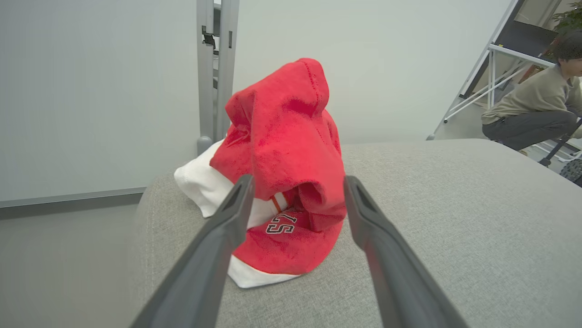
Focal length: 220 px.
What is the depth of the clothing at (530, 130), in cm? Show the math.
Actual size ≈ 21.3 cm
Endpoints: (527, 113), (533, 144)
Size in the image = sqrt((533 - 527)^2 + (144 - 113)^2) = 32 px
Depth = focal length * actual size / size in the image = 220 * 21.3 / 32 = 146.4 cm
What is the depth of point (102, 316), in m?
0.450
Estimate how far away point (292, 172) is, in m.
0.150
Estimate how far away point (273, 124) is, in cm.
16.2
